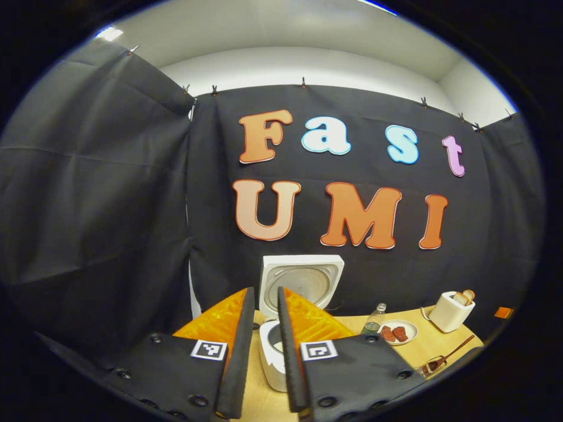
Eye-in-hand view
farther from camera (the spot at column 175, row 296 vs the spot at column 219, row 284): The spot at column 219, row 284.
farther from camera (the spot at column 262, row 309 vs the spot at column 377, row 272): The spot at column 377, row 272.
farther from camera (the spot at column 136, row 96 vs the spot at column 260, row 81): The spot at column 260, row 81.
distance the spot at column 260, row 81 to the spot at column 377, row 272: 52.9 in.
